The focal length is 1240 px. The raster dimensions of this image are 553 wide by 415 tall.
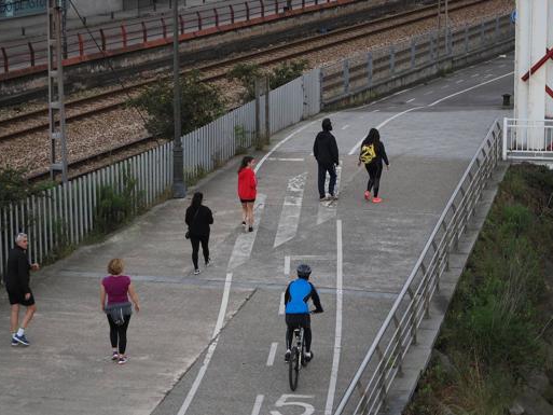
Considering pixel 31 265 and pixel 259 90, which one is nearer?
pixel 31 265

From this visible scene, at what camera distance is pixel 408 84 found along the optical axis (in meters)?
43.2

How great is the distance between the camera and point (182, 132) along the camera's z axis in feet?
91.3

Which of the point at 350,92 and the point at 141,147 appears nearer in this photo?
the point at 141,147

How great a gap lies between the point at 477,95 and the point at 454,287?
2385cm

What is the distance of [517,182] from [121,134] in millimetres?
13206

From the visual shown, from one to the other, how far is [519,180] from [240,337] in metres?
9.77

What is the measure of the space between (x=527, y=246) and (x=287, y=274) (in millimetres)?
4277

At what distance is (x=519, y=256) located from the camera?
1959 cm

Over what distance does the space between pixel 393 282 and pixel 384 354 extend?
4748 mm

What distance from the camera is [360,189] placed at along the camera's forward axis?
2465 cm

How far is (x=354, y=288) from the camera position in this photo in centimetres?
1835

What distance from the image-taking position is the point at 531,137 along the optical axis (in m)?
26.2

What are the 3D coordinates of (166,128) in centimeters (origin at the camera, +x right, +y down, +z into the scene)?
(-247, -177, 2787)

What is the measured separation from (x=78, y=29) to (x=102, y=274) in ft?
127

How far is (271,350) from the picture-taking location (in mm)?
15790

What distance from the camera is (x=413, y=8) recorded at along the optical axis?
6604cm

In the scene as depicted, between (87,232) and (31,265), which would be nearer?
(31,265)

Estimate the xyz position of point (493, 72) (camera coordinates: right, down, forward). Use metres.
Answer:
(8.19, -5.09, 47.06)

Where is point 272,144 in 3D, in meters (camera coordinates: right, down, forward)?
(-0.10, -1.48, 29.42)

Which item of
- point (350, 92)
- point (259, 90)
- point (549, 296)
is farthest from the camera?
point (350, 92)

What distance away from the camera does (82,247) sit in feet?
68.4

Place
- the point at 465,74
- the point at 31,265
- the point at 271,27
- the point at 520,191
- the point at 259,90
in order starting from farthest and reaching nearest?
the point at 271,27, the point at 465,74, the point at 259,90, the point at 520,191, the point at 31,265
